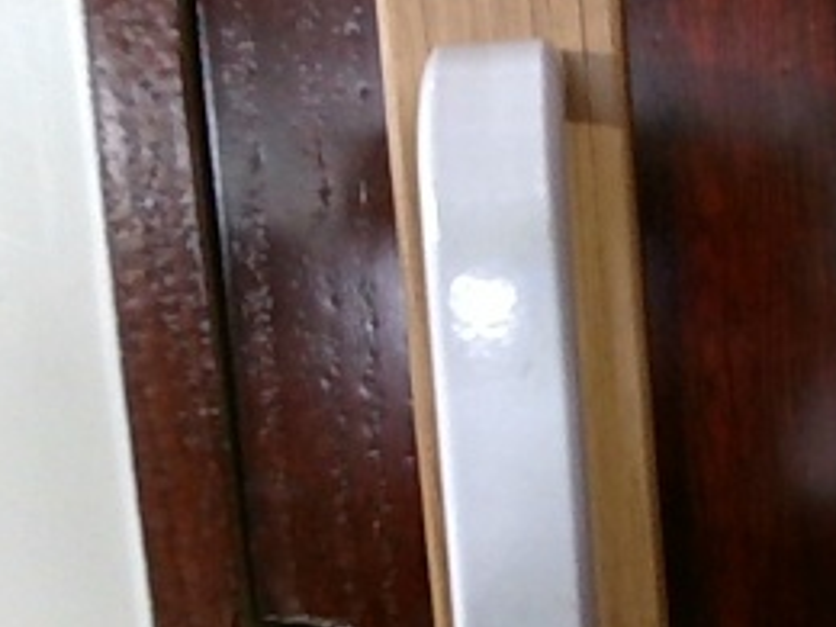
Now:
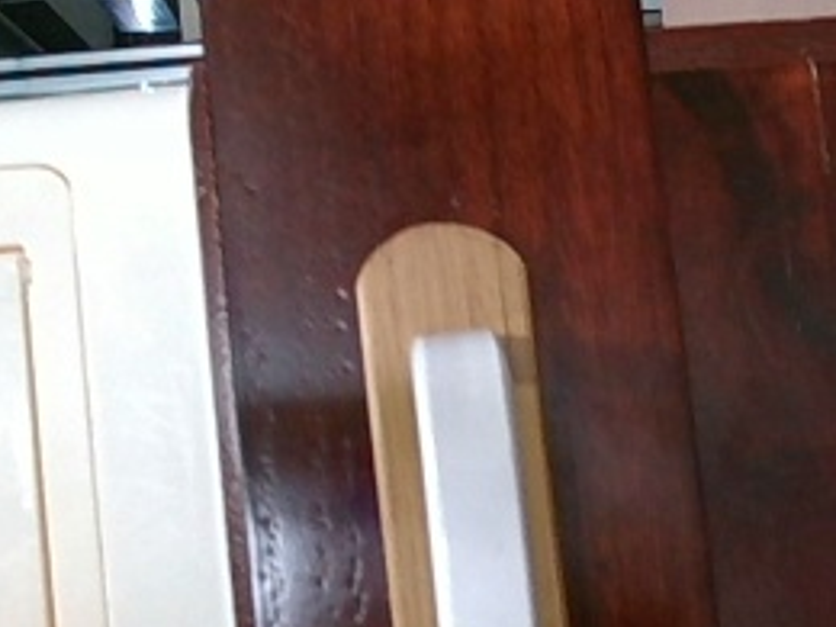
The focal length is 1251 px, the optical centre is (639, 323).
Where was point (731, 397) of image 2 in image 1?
out of view
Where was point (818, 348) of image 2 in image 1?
out of view
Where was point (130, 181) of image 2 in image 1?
out of view
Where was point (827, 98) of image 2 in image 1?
out of view
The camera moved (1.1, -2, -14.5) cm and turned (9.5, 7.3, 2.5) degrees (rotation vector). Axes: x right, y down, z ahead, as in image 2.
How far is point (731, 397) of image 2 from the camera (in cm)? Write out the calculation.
Match in image 1: out of view, so can't triangulate
Estimated depth: about 30.8 cm
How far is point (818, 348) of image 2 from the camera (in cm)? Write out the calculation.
Match in image 1: out of view, so can't triangulate
Estimated depth: about 31.1 cm
